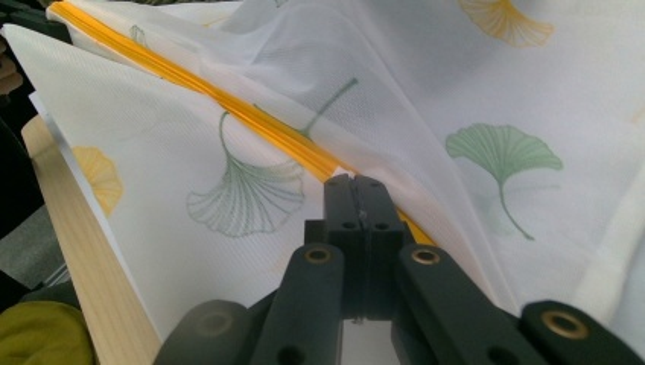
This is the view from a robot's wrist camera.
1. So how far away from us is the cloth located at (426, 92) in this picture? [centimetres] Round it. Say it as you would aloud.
eighteen centimetres
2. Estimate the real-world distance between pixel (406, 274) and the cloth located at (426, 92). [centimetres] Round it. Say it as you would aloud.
fourteen centimetres
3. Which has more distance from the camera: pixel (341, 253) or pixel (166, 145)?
pixel (166, 145)
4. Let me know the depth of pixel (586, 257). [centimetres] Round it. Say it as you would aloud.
eleven centimetres
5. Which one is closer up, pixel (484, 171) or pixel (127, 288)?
pixel (484, 171)
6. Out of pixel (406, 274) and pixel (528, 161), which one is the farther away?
pixel (528, 161)
